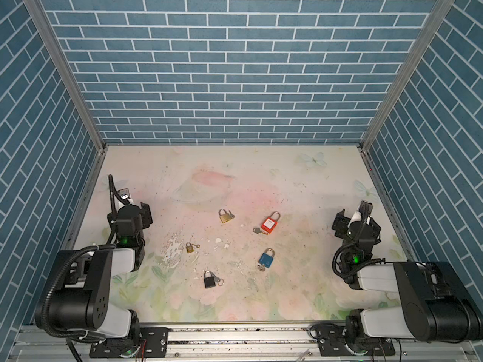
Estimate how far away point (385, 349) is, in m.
0.740
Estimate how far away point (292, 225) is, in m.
0.984
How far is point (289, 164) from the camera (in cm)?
117.3
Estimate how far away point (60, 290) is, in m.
0.457
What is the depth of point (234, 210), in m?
1.028
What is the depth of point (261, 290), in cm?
84.5
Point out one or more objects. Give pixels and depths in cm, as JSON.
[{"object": "black padlock with key", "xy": [210, 280], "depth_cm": 85.5}]
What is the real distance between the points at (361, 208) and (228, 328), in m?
0.506
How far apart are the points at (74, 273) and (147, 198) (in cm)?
56.1
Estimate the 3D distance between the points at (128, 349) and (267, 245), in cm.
49.9
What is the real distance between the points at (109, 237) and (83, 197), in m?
0.477
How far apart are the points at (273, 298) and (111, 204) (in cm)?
53.8
